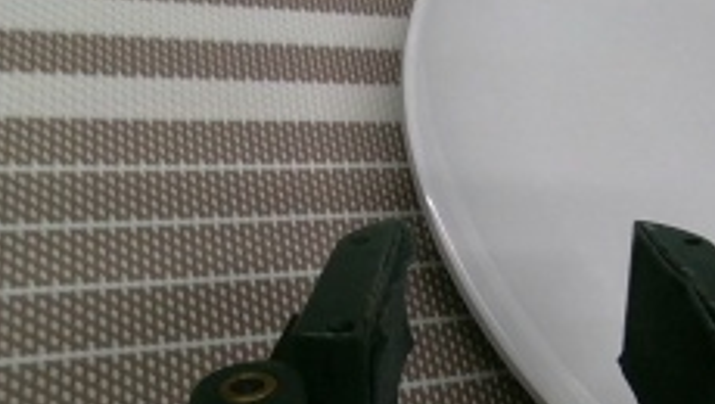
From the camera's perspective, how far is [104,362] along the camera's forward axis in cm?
12.5

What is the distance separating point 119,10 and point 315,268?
76mm

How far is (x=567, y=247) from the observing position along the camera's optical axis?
151mm

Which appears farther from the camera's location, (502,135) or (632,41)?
(632,41)

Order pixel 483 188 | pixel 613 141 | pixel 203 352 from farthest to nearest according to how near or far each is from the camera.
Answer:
pixel 613 141 > pixel 483 188 > pixel 203 352

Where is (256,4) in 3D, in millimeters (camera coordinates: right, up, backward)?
(-24, 49, -175)

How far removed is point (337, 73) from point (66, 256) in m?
0.07

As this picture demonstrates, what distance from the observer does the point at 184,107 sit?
0.15m

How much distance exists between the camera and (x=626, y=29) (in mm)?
191

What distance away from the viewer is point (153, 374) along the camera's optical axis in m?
0.12

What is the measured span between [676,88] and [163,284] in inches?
5.76

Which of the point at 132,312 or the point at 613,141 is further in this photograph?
the point at 613,141

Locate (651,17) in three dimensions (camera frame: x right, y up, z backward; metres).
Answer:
(0.089, 0.056, -0.196)

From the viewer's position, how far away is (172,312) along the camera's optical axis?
0.433ft

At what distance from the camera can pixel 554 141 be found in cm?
16.6

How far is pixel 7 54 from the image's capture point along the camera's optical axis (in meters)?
0.15

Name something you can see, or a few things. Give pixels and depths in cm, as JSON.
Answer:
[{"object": "placemat", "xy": [85, 153], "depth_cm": 14.5}]

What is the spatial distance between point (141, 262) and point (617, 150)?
11.7 cm
